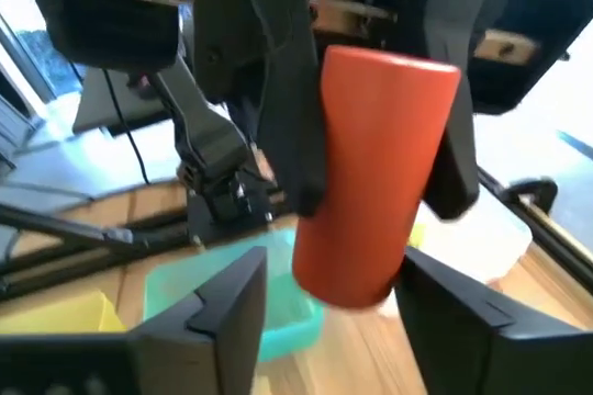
Relative to the gripper's current aim, how far over and up or down is the orange bar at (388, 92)? Use centimetres.

Go 0.7 centimeters to the right and 5.1 centimeters up.

